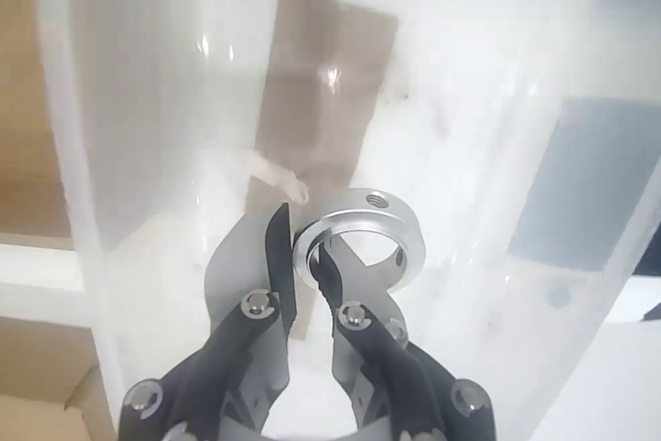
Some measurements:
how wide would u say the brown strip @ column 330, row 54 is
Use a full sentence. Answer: The width across the brown strip @ column 330, row 54 works out to 6.2 cm.
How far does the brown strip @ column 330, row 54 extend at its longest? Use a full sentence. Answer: In real life, the brown strip @ column 330, row 54 is about 9.2 cm long.
